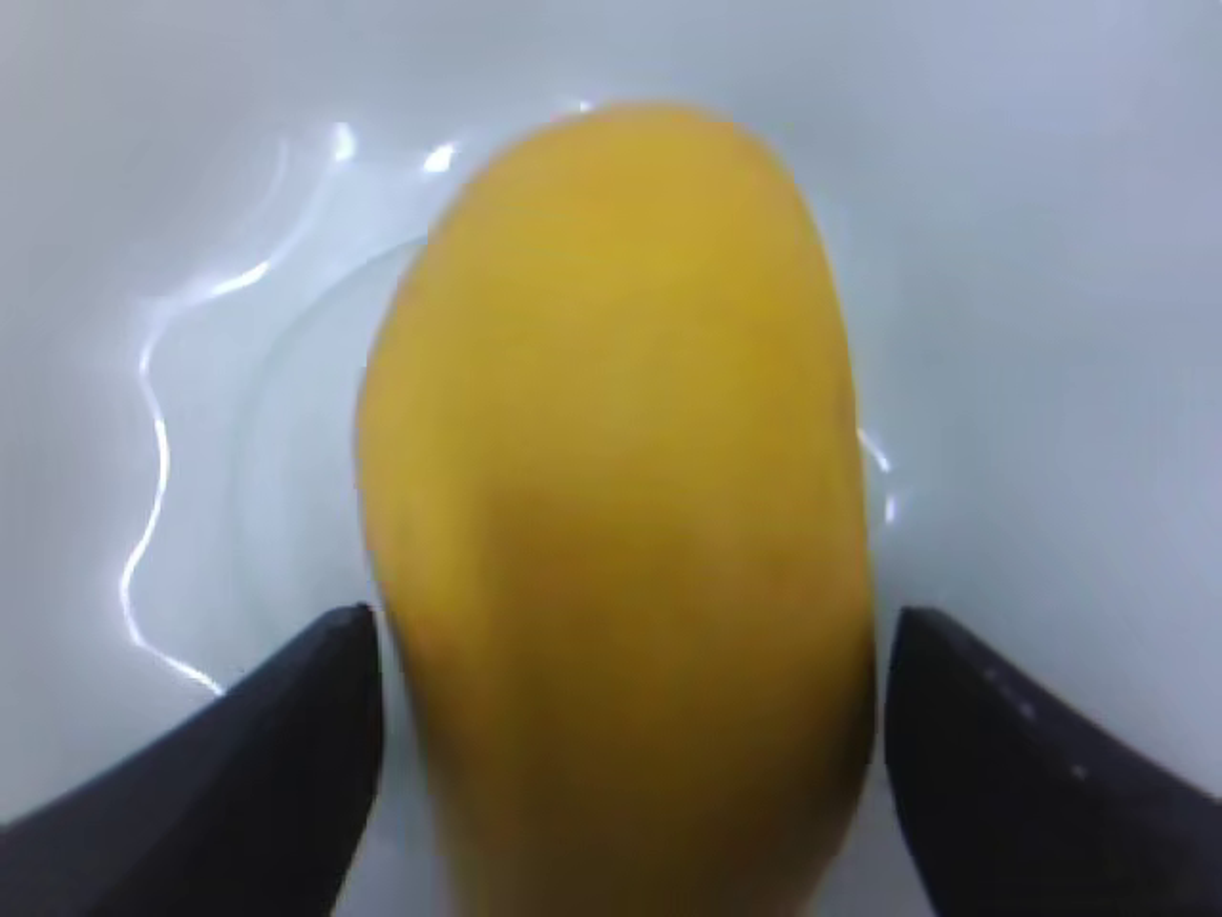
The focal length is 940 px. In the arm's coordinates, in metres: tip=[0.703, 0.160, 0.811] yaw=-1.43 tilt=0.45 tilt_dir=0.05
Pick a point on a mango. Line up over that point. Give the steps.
Mango: pixel (611, 476)
Spot straight below the gripper: (632, 702)
Error right in the image ≈ -0.004 m
Error up in the image ≈ 0.028 m
Image right, in the arm's axes = (cos(yaw), sin(yaw)) = (cos(-1.43), sin(-1.43)) = (0.140, -0.990)
Image up, in the arm's axes = (-sin(yaw), cos(yaw)) = (0.990, 0.140)
Move = error right · image right + error up · image up = -0.004 · (0.140, -0.990) + 0.028 · (0.990, 0.140) = (0.027, 0.008) m
New position = tip + move = (0.703, 0.160) + (0.027, 0.008) = (0.730, 0.168) m
Distance to move = √(0.027² + 0.008²) = 0.028 m
Already lined up (within 0.02 m)? 0.028 ≥ 0.02, so no
